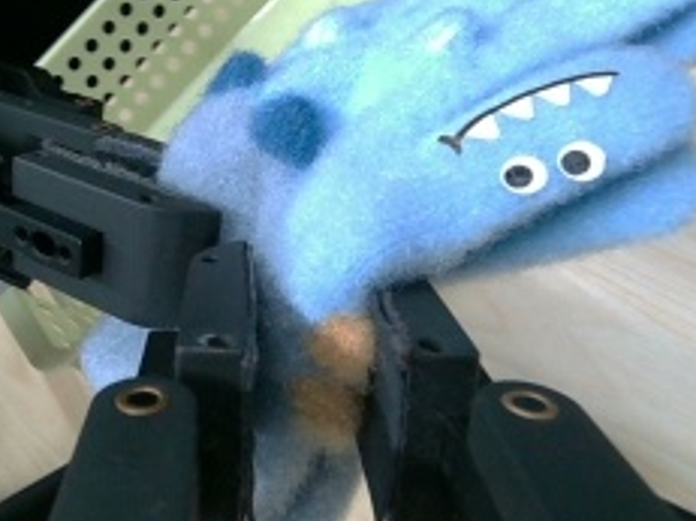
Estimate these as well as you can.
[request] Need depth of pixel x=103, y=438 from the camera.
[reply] 58 millimeters
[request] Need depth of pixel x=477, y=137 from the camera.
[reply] 91 millimeters
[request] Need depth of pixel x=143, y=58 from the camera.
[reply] 398 millimeters
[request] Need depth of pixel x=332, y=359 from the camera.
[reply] 91 millimeters
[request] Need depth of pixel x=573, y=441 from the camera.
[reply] 66 millimeters
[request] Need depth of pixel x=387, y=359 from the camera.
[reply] 83 millimeters
